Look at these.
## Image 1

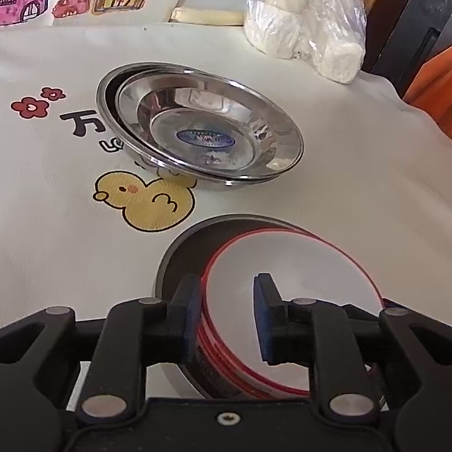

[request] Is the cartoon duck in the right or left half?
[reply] left
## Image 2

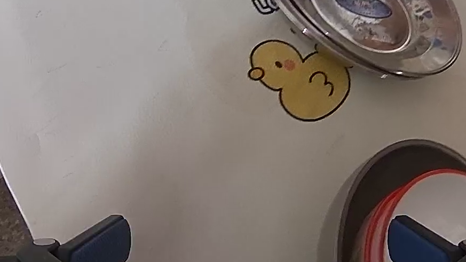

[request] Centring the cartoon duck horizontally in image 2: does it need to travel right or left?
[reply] left
